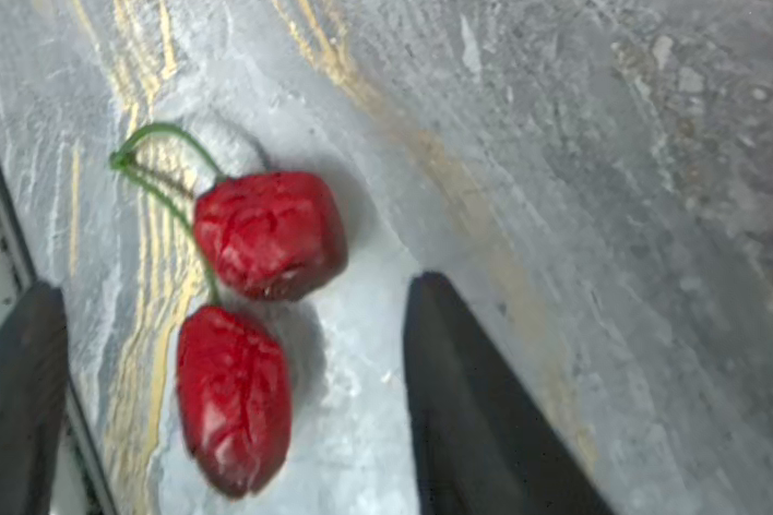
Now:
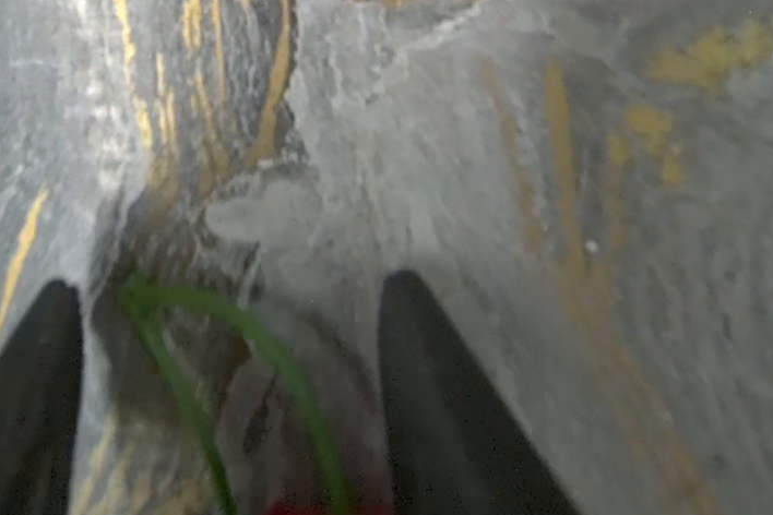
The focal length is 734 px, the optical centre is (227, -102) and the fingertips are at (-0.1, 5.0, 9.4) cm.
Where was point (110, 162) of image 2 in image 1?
[103, 106]
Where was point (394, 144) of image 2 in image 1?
[227, 33]
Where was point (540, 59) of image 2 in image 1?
out of view
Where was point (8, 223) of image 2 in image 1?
[65, 162]
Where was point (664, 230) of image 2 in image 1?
[361, 16]
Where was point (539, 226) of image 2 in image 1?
[305, 42]
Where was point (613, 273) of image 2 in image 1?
[347, 49]
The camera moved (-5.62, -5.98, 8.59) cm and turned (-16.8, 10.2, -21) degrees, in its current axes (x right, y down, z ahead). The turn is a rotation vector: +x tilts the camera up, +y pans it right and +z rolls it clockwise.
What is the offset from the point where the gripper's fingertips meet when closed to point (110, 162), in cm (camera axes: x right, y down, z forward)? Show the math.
Same point in image 1: (103, 106)
Lens distortion: small
Without the rotation = (103, 106) rotated by (16.8, -10.2, 21) degrees = (-59, -189)
Parallax in y = -189 - 162 = -351 px
Pixels from centre = -189 - (-102) = -87 px
Depth = (focal length * move down - pixels from centre * move ahead) / parallax = (734 * (-5.98) - (-87) * 8.59) / (-351) = (-4389.32 - (-747.33)) / (-351) = -3641.99 / (-351) = 10.4 cm
Right of the camera ~ -1.7 cm
Down from the camera ~ 3.5 cm
Offset = (right, down, depth) - fingertips = (-1.7, 3.5, 10.4) - (-0.1, 5.0, 9.4) = (-1.6, -1.5, 1.0) cm
Between the fingers? no
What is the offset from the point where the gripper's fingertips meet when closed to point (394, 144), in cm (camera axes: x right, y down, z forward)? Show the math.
Same point in image 1: (227, 33)
Lens distortion: small
Without the rotation = (227, 33) rotated by (16.8, -10.2, 21) degrees = (88, -213)
Parallax in y = -213 - 144 = -357 px
Pixels from centre = -213 - (-102) = -111 px
Depth = (focal length * move down - pixels from centre * move ahead) / parallax = (734 * (-5.98) - (-111) * 8.59) / (-357) = (-4389.32 - (-953.49)) / (-357) = -3435.83 / (-357) = 9.6 cm
Right of the camera ~ 2.2 cm
Down from the camera ~ 3.0 cm
Offset = (right, down, depth) - fingertips = (2.2, 3.0, 9.6) - (-0.1, 5.0, 9.4) = (2.3, -2.0, 0.2) cm
Between the fingers? maybe
